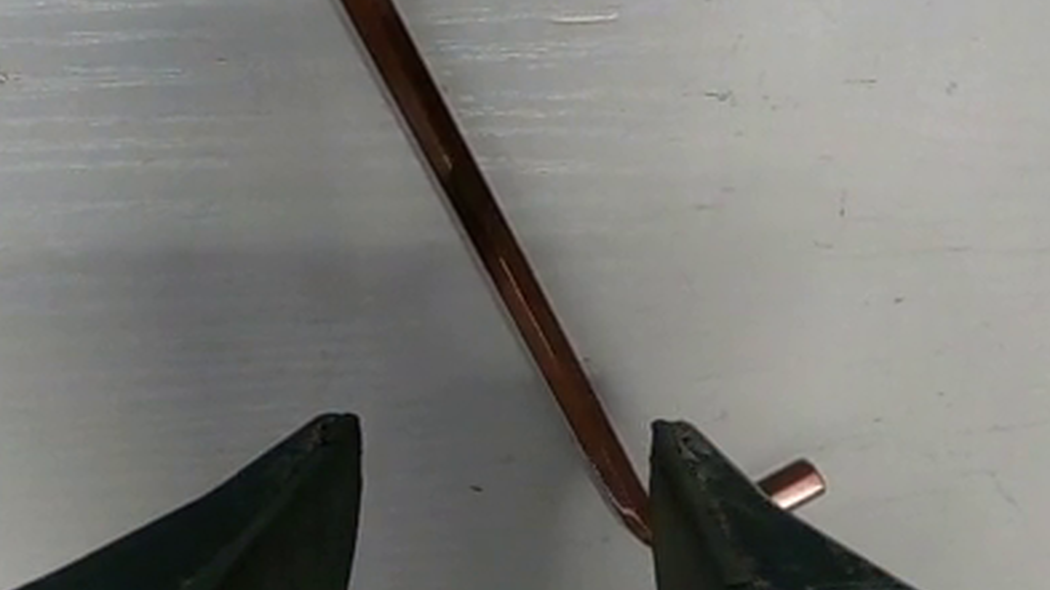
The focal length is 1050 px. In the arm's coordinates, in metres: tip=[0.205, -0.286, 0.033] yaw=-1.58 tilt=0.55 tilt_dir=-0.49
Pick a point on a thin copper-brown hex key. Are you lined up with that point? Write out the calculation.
Thin copper-brown hex key: pixel (452, 166)
Where the gripper would land: (471, 381)
Gap right in the image ≈ -0.002 m
Gap up in the image ≈ 0.036 m
Image right, in the arm's axes = (cos(yaw), sin(yaw)) = (cos(-1.58), sin(-1.58)) = (-0.009, -1.000)
Image up, in the arm's axes = (-sin(yaw), cos(yaw)) = (1.000, -0.009)
Move = gap right · image right + gap up · image up = -0.002 · (-0.009, -1.000) + 0.036 · (1.000, -0.009) = (0.036, 0.002) m
New position = tip + move = (0.205, -0.286) + (0.036, 0.002) = (0.241, -0.284) m
Distance to move = √(0.036² + 0.002²) = 0.036 m
Lined up (within 0.02 m)? 0.036 ≥ 0.02, so no
